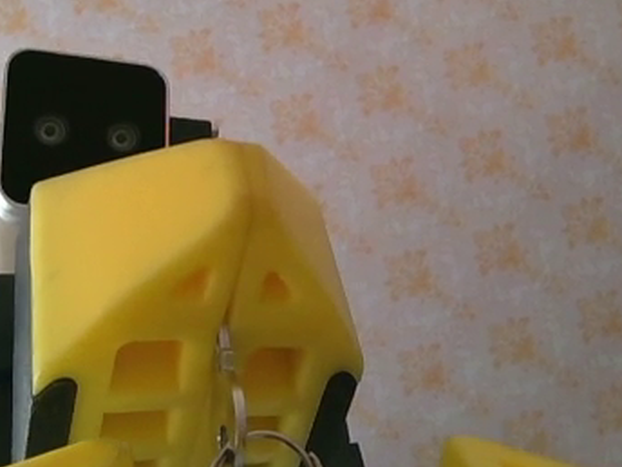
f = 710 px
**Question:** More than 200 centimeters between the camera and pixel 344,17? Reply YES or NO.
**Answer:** NO

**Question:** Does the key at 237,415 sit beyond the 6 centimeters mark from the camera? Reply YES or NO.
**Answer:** YES

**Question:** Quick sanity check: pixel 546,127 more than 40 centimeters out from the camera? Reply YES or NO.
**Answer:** YES

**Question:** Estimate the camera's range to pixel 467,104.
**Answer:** I'd estimate 72.1 centimeters.

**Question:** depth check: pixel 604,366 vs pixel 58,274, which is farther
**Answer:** Pixel 604,366 is more distant.

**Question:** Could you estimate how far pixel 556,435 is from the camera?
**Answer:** About 71.7 centimeters from the camera.

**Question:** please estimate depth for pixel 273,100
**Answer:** That's 71.4 centimeters.

